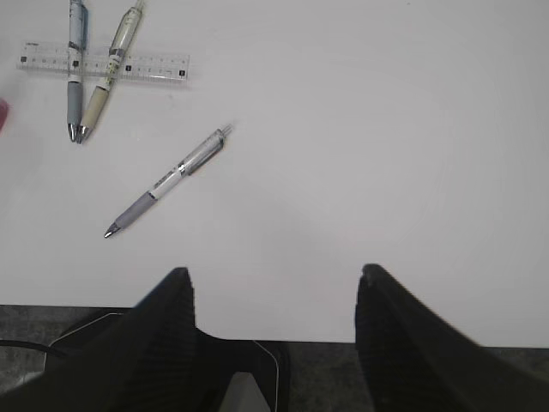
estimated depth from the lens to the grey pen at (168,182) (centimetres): 37.6
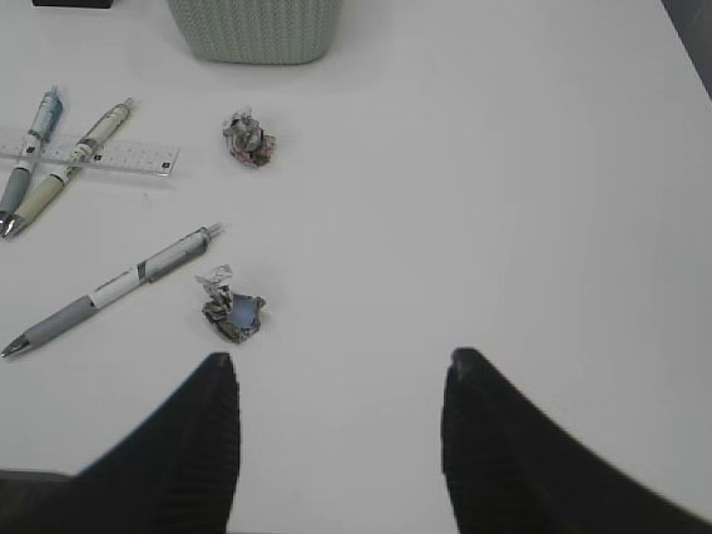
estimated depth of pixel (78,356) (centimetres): 36.3
